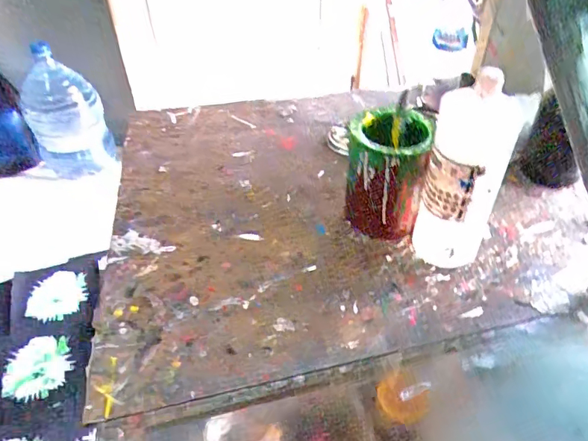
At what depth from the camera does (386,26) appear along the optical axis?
1.843 m

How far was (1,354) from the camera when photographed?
1202mm

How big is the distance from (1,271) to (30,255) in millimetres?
113

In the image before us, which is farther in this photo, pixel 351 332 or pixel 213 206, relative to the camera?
pixel 213 206

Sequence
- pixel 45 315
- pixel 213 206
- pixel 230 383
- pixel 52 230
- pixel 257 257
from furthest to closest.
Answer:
1. pixel 52 230
2. pixel 45 315
3. pixel 213 206
4. pixel 257 257
5. pixel 230 383

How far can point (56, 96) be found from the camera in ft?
5.413

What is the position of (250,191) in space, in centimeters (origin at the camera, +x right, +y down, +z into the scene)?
(-6.3, -4.3, 67.6)

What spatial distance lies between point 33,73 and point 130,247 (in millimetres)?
1288

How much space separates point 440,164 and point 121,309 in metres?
0.386

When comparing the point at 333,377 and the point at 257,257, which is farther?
the point at 257,257

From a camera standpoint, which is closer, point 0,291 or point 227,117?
point 227,117

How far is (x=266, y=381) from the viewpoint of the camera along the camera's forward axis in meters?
0.447

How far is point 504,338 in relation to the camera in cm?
47.5

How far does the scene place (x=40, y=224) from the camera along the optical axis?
1854 millimetres

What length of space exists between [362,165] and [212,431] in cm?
58.0

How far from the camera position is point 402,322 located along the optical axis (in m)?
0.496

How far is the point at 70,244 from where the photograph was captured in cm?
191.1

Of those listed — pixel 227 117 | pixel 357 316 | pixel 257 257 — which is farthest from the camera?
pixel 227 117

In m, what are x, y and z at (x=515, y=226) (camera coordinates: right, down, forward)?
(0.309, 0.008, 0.596)

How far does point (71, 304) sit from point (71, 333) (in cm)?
9.9

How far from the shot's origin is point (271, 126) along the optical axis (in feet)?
2.798

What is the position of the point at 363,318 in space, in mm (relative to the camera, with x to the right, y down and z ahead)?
(79, 111, 498)

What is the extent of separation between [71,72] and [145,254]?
4.226 ft
